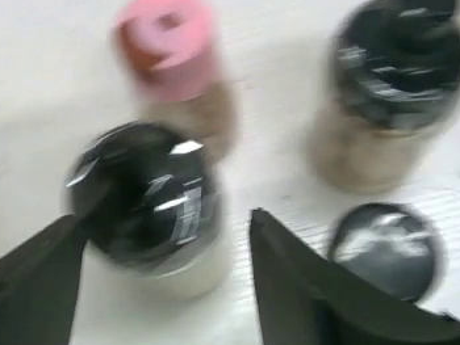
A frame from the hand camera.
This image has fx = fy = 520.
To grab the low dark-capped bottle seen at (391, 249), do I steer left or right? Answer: right
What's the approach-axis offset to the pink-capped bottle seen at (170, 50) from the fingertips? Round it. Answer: approx. 0.11 meters
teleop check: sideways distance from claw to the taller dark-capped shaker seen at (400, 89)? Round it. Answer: 0.09 meters right
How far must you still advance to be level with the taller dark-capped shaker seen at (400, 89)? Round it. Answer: approx. 0.07 meters
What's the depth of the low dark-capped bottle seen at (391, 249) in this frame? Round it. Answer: approx. 0.19 meters
